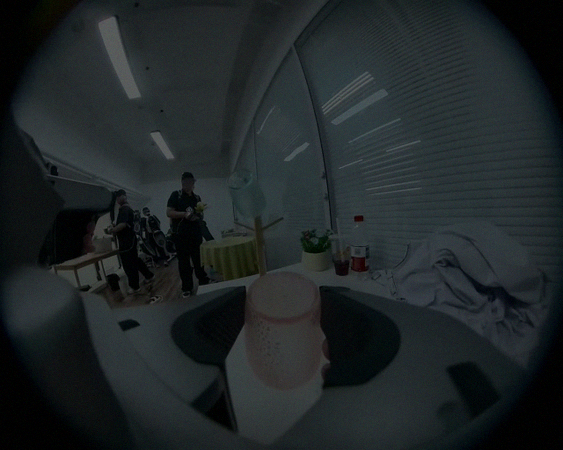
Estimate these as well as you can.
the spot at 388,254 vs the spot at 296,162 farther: the spot at 296,162
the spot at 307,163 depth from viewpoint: 74 cm
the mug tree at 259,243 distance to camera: 36 cm
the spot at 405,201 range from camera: 34 cm
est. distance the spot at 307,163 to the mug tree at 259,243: 59 cm
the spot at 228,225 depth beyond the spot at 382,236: 381 cm
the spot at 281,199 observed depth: 108 cm
